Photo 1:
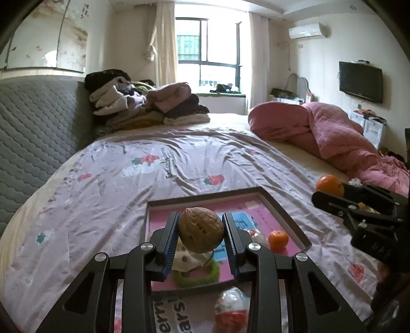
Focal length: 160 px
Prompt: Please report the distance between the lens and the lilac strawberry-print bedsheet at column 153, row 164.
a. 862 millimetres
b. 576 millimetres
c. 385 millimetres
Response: b

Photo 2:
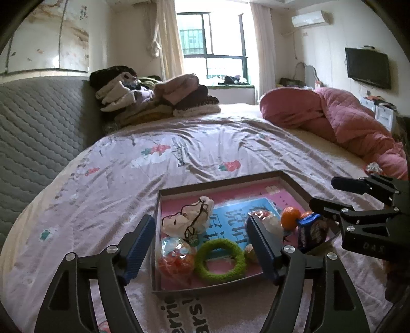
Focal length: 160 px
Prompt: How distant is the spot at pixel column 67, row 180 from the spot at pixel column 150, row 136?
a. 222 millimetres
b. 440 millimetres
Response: b

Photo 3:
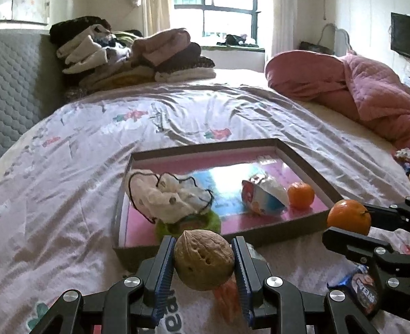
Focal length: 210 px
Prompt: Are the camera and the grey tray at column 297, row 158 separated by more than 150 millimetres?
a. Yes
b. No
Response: a

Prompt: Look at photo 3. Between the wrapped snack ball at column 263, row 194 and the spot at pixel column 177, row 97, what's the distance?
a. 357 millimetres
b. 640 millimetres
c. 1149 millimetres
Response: b

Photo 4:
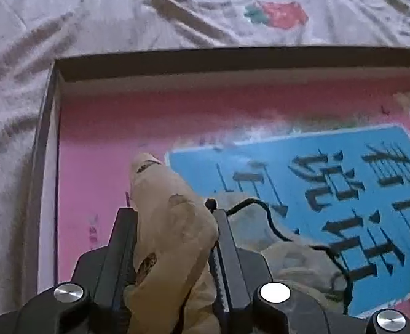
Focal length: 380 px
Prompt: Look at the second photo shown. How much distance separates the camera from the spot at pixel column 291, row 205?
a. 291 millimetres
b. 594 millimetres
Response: a

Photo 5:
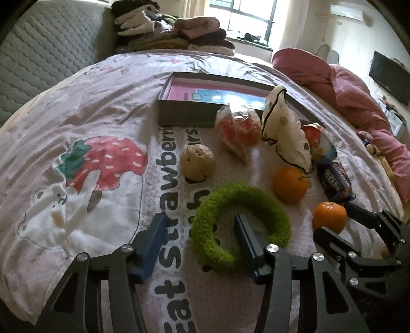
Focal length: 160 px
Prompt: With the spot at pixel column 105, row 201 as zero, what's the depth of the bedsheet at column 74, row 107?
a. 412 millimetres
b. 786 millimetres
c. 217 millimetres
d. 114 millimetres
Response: d

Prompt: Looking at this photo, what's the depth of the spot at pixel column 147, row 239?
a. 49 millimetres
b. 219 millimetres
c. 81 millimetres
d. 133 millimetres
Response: c

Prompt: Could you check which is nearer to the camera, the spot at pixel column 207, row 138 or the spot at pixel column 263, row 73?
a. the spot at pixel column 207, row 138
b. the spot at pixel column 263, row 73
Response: a

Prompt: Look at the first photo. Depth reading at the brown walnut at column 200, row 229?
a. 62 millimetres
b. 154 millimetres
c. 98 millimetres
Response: c

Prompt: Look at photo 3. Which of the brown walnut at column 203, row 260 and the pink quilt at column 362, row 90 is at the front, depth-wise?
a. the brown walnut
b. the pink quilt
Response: a

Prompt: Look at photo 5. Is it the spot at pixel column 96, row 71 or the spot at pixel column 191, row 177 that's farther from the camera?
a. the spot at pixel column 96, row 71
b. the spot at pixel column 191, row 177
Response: a

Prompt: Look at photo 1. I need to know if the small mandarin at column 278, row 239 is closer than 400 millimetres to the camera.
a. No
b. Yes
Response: b

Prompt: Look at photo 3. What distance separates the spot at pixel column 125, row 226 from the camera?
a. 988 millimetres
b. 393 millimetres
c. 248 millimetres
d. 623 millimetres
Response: c

